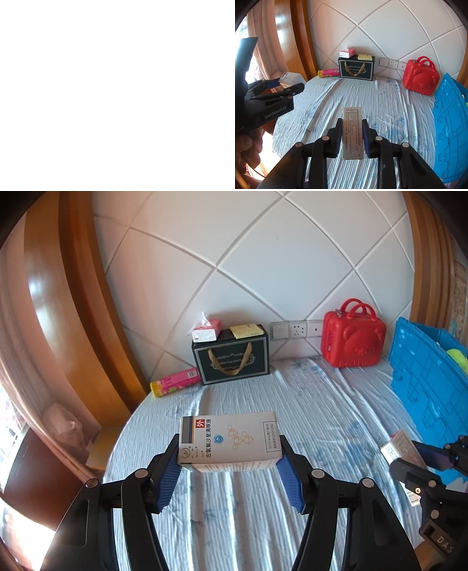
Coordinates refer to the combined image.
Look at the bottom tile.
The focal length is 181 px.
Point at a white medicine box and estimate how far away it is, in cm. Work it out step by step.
Position in the image: (229, 440)
Endpoints: (179, 445), (279, 439)
Apparent size = √((279 − 179)² + (445 − 439)²) = 100 px
True size ≈ 5.8 cm
Depth = focal length × true size ÷ apparent size = 181 × 5.8 ÷ 100 = 10.5 cm
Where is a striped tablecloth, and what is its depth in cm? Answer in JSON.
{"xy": [307, 402], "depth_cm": 57.8}
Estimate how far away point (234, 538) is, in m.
0.29
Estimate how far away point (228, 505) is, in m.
0.36
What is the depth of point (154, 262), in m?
0.51
